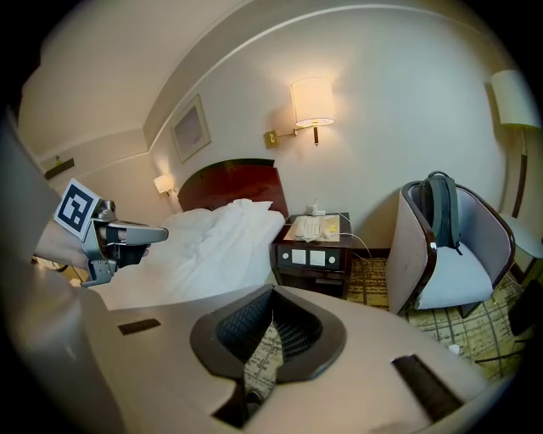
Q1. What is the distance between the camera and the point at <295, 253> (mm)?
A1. 787 millimetres

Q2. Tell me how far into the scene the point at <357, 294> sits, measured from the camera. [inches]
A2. 31.7 inches

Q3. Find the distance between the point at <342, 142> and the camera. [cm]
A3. 75.5 centimetres

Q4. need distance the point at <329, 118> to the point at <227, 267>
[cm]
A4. 97.6 centimetres

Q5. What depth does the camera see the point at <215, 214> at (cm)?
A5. 108.1 centimetres

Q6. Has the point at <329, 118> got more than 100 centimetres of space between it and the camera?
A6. no

